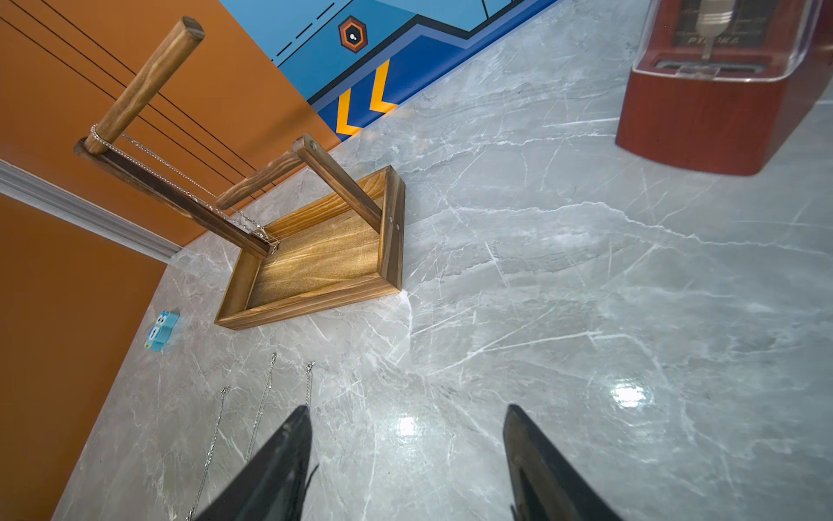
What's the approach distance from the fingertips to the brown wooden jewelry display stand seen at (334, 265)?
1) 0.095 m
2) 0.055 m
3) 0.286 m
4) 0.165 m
3
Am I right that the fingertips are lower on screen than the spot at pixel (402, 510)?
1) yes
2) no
2
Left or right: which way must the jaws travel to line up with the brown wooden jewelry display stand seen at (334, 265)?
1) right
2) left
2
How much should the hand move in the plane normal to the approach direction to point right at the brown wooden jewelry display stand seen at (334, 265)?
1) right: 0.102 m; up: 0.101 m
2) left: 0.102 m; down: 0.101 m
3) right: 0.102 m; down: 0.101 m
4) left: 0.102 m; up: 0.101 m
2
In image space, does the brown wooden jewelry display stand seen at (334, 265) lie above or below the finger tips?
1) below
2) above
2
